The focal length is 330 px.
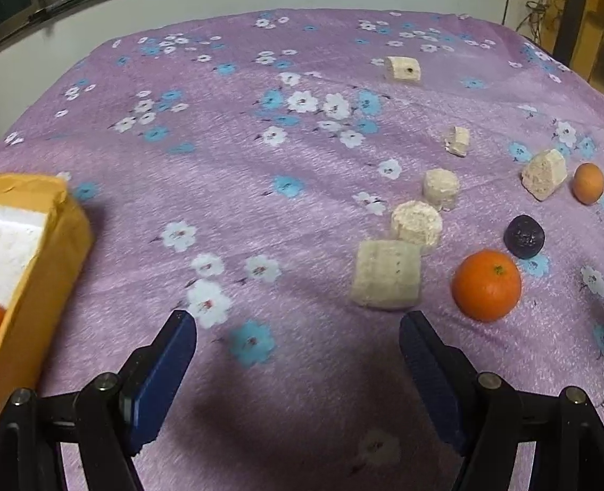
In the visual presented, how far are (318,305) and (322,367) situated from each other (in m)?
0.029

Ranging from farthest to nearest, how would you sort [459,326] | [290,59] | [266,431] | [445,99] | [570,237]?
[290,59] > [445,99] > [570,237] > [459,326] > [266,431]

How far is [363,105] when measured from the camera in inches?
9.33

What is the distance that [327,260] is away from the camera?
6.37 inches

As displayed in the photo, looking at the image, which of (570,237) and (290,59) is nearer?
(570,237)

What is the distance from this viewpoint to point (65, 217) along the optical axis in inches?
5.75

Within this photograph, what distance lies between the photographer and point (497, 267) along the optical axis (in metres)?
0.127

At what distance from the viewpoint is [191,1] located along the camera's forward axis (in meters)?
0.866

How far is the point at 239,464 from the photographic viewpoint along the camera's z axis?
107 millimetres

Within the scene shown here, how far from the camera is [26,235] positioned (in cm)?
17.6

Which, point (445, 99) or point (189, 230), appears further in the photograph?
point (445, 99)

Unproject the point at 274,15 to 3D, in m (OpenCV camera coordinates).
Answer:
(-0.044, -0.367, 0.433)

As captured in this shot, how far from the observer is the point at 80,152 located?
22.9 centimetres

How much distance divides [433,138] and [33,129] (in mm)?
430

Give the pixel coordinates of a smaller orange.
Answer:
(588, 183)

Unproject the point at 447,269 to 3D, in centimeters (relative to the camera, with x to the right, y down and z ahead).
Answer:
(7.4, 1.3, 15.6)

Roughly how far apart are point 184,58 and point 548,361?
43.5cm

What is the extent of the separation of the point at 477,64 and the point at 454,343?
0.336 meters

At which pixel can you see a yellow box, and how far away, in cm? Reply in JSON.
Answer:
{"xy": [56, 239], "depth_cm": 13.8}
